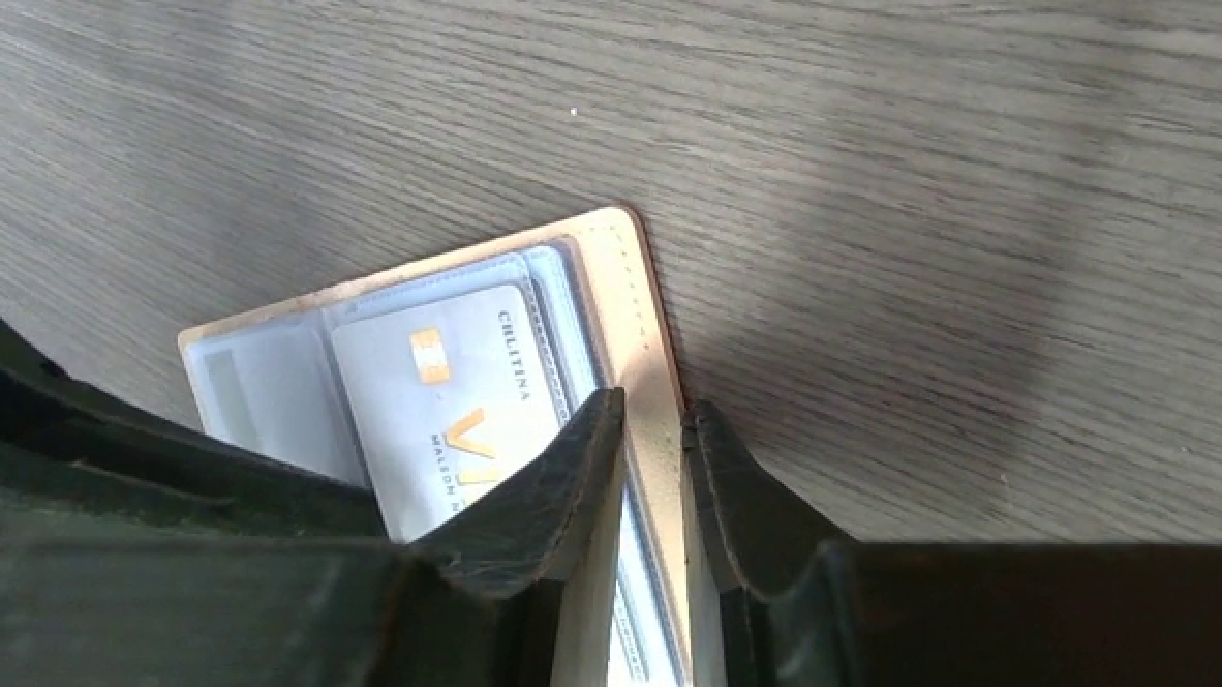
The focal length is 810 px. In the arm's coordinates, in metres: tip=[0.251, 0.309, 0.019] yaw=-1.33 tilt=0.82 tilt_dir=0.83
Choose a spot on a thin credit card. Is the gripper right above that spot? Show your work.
Thin credit card: at (447, 383)
Where the gripper would land: (655, 414)
Error right in the picture ~ -0.049 m
Error up in the picture ~ 0.000 m
Picture right, in the arm's axes = (cos(yaw), sin(yaw)) = (cos(-1.33), sin(-1.33)) = (0.238, -0.971)
Picture up, in the arm's axes = (-sin(yaw), cos(yaw)) = (0.971, 0.238)
Move = error right * picture right + error up * picture up = -0.049 * (0.238, -0.971) + 0.000 * (0.971, 0.238) = (-0.012, 0.048) m
New position = tip + move = (0.251, 0.309) + (-0.012, 0.048) = (0.239, 0.357) m
Length of the move = sqrt((-0.012)**2 + 0.048**2) = 0.049 m
Lined up (within 0.02 m)? 0.049 >= 0.02, so no
